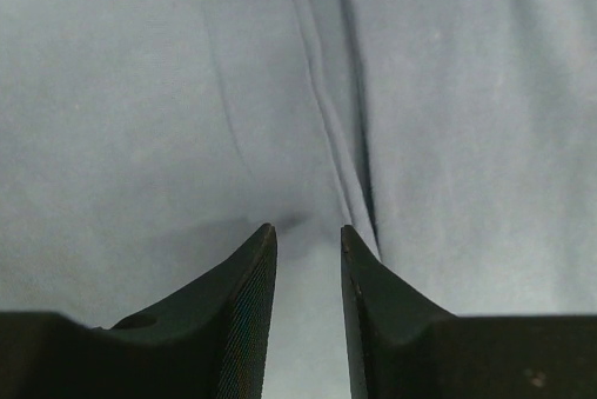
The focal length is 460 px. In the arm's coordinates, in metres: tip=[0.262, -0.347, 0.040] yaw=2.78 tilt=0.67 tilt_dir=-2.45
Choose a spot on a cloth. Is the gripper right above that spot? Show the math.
Cloth: pixel (185, 67)
Spot straight below the gripper: (286, 212)
Error right in the picture ≈ -0.031 m
Error up in the picture ≈ 0.053 m
Picture right, in the arm's axes = (cos(yaw), sin(yaw)) = (cos(2.78), sin(2.78)) = (-0.935, 0.354)
Picture up, in the arm's axes = (-sin(yaw), cos(yaw)) = (-0.354, -0.935)
Move = error right × picture right + error up × picture up = -0.031 × (-0.935, 0.354) + 0.053 × (-0.354, -0.935) = (0.010, -0.061) m
Goal = tip + move = (0.262, -0.347) + (0.010, -0.061) = (0.272, -0.408) m
Distance to move = √(0.010² + (-0.061)²) = 0.062 m
Lined up (within 0.02 m)? 0.062 ≥ 0.02, so no
